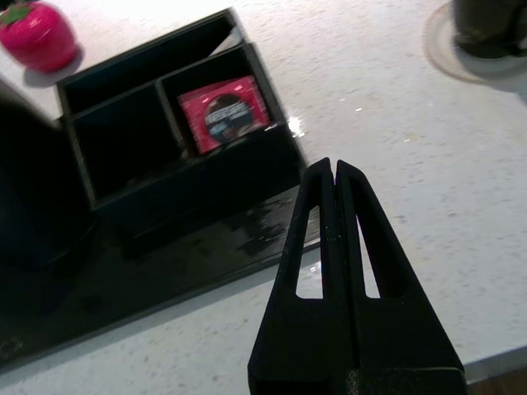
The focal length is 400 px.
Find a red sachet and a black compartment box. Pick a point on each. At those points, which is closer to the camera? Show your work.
Red sachet: pixel (222, 107), depth ≈ 35.1 cm
Black compartment box: pixel (162, 187), depth ≈ 31.6 cm
Comparison: 31.6 < 35.1
Closer: black compartment box
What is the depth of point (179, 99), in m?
0.352
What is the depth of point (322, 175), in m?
0.122
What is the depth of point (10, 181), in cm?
29.2
